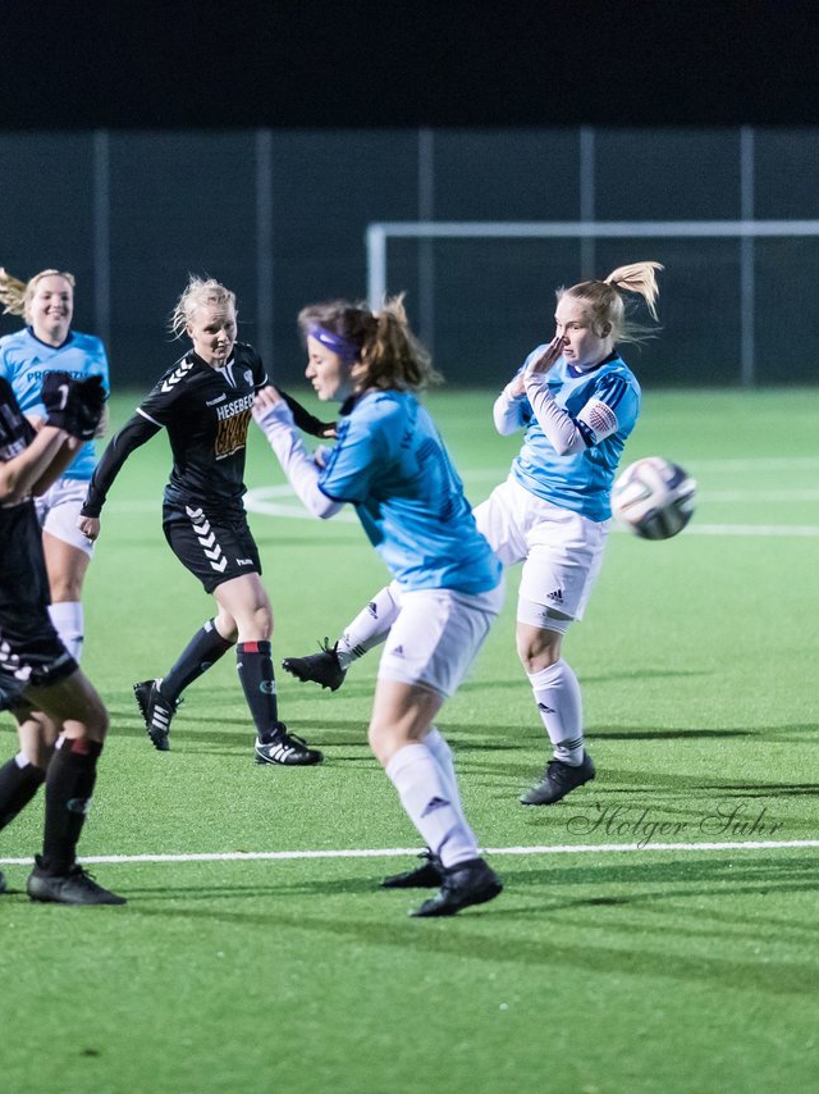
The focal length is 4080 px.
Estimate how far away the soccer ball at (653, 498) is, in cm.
1439.9
